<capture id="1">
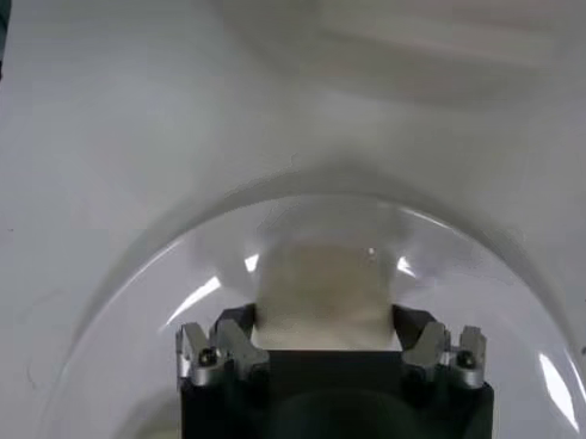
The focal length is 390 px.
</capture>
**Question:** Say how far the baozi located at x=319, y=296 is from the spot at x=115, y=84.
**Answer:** Approx. 19.4 centimeters.

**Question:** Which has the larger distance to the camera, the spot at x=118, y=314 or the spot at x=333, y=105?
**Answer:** The spot at x=333, y=105.

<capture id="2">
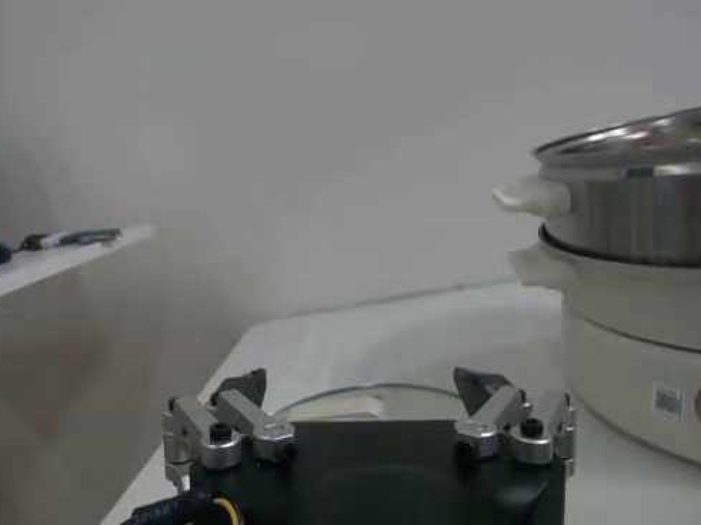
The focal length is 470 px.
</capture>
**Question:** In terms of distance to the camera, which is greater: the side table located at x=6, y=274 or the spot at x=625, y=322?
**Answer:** The side table located at x=6, y=274.

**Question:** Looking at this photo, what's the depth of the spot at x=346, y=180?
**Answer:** Approx. 74.5 centimeters.

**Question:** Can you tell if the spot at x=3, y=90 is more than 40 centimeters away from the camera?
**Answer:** Yes.

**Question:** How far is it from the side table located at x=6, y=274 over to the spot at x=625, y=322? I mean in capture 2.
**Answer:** Approx. 54.3 centimeters.

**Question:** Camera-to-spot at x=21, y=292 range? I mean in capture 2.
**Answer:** Approx. 84.7 centimeters.

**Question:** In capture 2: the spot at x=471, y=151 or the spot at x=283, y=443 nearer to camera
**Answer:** The spot at x=283, y=443.

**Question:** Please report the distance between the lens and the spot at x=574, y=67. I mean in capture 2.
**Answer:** Approx. 67.3 centimeters.

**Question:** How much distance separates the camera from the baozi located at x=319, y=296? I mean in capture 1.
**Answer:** Approx. 23.2 centimeters.

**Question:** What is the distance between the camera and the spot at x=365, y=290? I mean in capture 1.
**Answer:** Approx. 23.2 centimeters.

